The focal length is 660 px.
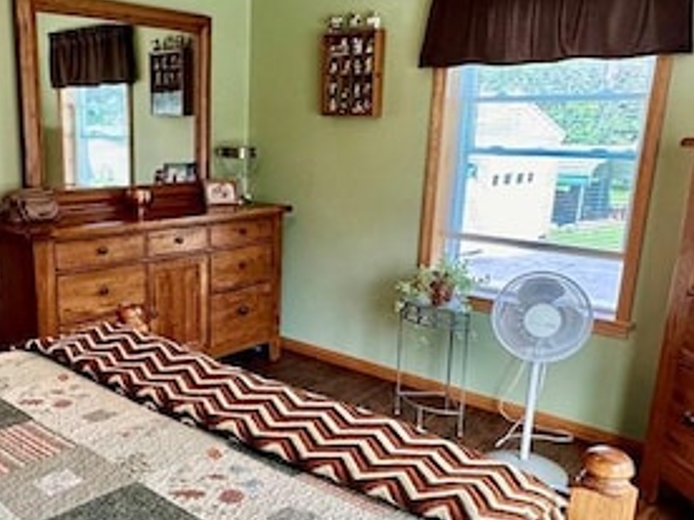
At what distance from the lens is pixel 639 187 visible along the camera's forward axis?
296 cm

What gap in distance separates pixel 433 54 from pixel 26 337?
91.8 inches

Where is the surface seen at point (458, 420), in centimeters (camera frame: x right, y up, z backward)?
(50, -78, -326)

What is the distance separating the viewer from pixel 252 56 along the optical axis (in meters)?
4.05

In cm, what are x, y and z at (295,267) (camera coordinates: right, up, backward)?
(-35, -6, -405)

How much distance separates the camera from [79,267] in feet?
9.33

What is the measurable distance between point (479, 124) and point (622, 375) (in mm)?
1318

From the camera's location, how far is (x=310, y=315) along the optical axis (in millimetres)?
4027

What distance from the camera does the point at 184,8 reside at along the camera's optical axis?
11.9ft

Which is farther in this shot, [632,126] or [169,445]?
[632,126]

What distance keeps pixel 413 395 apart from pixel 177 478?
7.83ft

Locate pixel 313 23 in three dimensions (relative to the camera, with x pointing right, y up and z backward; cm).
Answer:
(-23, 130, -377)

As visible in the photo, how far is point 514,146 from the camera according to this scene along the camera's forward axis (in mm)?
3298

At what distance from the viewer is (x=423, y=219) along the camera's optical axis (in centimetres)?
351

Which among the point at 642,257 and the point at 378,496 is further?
the point at 642,257

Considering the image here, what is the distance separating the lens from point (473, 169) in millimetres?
3413

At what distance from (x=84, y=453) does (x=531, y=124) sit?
2566 millimetres

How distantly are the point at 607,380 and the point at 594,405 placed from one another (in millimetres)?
133

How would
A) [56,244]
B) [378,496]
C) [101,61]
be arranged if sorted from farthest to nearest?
1. [101,61]
2. [56,244]
3. [378,496]

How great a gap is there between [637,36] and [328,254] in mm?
1816

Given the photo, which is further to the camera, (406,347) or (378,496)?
(406,347)

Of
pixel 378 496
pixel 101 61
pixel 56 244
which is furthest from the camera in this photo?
pixel 101 61

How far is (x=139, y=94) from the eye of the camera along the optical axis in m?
3.51
